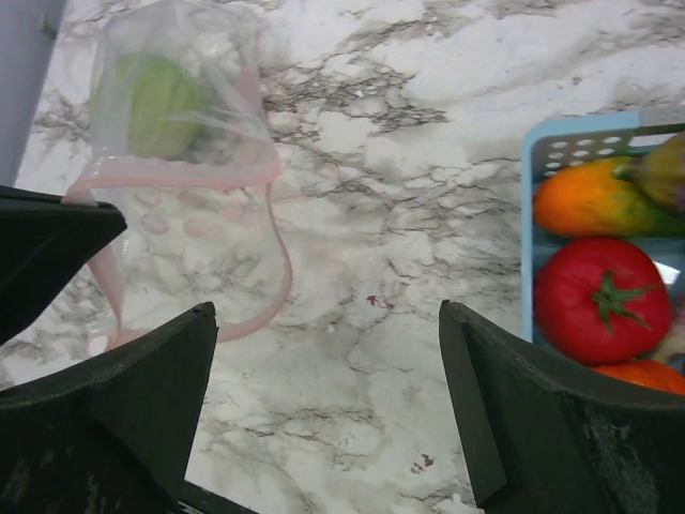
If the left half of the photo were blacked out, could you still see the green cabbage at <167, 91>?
No.
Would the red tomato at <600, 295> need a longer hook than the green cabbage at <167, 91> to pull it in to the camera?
No.
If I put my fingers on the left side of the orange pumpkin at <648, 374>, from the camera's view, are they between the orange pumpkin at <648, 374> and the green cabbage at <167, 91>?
Yes.
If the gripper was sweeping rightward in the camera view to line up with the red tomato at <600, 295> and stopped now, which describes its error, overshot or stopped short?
Stopped short.
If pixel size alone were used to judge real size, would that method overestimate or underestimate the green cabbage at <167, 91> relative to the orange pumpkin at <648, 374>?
Underestimate.
